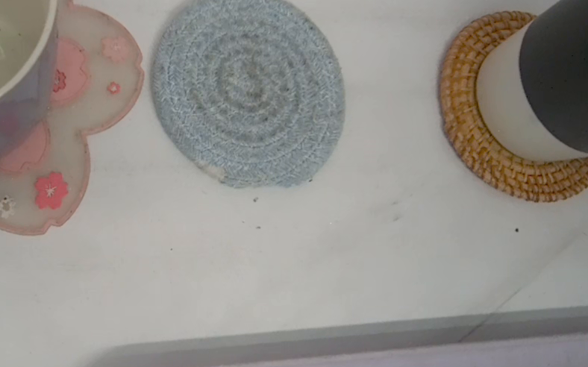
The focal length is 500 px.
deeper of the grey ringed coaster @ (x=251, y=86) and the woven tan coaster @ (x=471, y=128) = woven tan coaster
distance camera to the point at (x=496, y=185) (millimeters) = 333
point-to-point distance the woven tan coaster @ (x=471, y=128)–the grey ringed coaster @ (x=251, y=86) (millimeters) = 129
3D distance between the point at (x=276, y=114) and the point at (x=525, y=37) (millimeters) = 128
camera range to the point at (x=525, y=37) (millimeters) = 312
